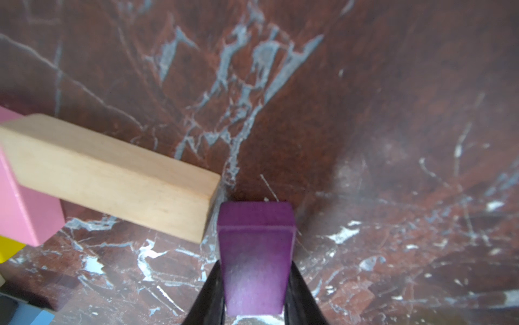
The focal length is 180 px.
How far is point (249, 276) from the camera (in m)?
0.075
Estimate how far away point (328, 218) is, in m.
0.078
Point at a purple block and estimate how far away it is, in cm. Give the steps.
Pixel: (256, 226)
Opposite edges: (220, 258), (291, 258)
Apparent size = 291 - 220 = 71 px
Real size ≈ 2.8 cm
Depth = focal length × real size / apparent size = 180 × 2.8 / 71 = 7.1 cm
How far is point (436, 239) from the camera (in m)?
0.076
